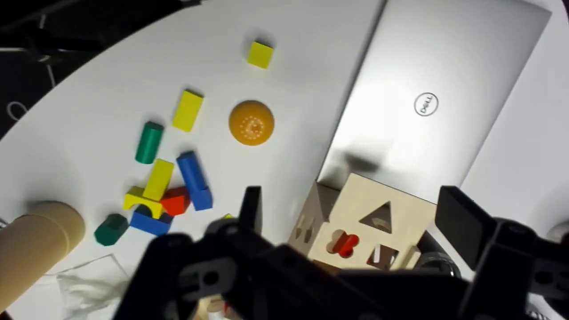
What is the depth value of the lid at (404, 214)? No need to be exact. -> 42 cm
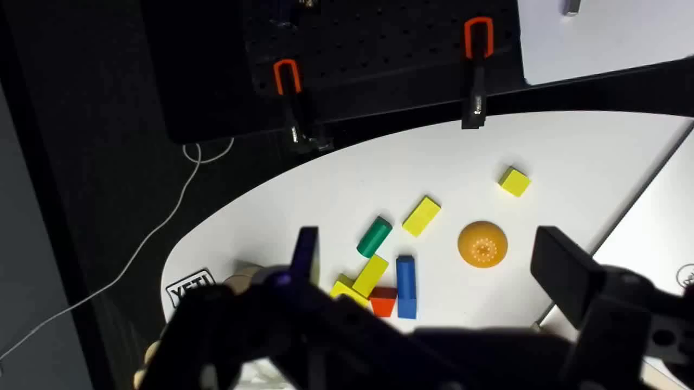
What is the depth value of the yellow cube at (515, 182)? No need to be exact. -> 56 cm
